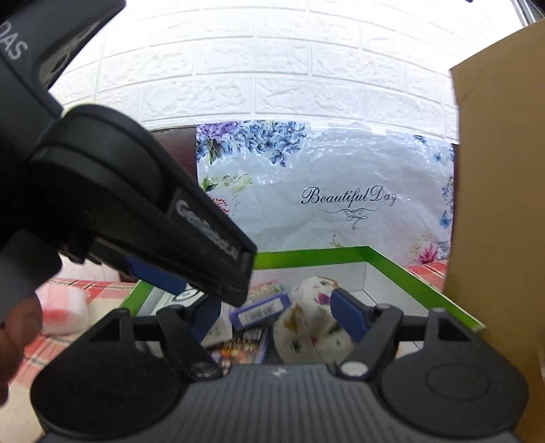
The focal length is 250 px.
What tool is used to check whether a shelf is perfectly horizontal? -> A spirit level
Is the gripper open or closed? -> The gripper looks open, with a gap between its two fingertips.
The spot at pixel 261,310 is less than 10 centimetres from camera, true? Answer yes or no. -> no
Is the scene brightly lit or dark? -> The scene is brightly lit.
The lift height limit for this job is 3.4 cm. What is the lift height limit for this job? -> The lift height limit is 3.4 cm.
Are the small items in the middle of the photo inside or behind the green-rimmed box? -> Inside
